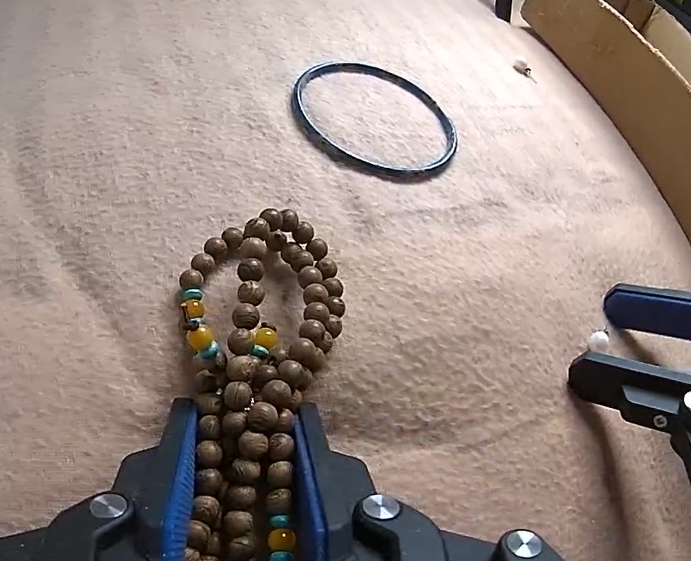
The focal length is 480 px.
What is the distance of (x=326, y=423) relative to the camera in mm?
123

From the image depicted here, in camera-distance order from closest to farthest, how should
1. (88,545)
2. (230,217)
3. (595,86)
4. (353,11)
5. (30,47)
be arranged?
(88,545), (230,217), (30,47), (353,11), (595,86)

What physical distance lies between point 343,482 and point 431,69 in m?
0.209

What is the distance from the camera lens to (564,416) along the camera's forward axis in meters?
0.147

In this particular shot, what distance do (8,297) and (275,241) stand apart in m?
0.082

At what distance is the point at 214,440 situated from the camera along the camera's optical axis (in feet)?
0.351

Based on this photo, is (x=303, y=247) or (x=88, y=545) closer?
(x=88, y=545)

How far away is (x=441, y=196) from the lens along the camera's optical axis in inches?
7.11

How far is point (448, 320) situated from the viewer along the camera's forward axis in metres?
0.152

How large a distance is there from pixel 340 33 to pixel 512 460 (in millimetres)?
209

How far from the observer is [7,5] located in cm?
18.3

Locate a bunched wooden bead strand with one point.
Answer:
(255, 395)

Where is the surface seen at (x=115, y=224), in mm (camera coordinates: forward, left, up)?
(136, 71, 18)

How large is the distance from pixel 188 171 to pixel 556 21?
0.930 feet

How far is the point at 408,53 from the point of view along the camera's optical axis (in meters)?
0.232

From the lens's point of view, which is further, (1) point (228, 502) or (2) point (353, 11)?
(2) point (353, 11)

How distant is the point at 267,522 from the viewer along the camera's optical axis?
0.341 ft

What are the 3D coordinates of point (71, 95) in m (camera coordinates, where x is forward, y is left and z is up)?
(0.159, 0.106, 0.077)
